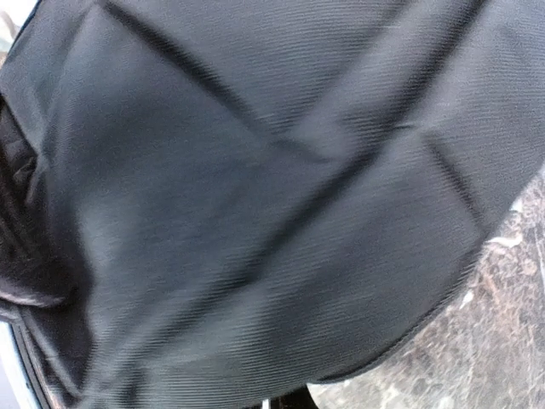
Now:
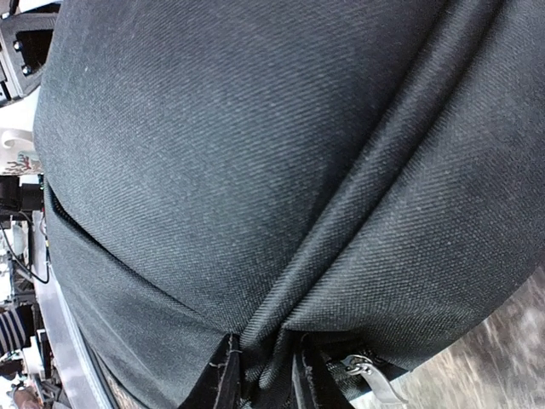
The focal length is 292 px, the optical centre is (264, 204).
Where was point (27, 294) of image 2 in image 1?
out of view
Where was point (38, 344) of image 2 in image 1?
out of view
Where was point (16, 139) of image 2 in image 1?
out of view
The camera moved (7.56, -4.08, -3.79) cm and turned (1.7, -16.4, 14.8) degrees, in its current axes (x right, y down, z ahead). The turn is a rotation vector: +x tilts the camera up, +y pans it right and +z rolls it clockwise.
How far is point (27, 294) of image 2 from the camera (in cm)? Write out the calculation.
Same point in image 1: out of view, so can't triangulate
Depth by eye ≈ 303.4 cm
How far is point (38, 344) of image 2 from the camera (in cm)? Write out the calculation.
Same point in image 1: out of view, so can't triangulate
Depth by eye ≈ 75.6 cm
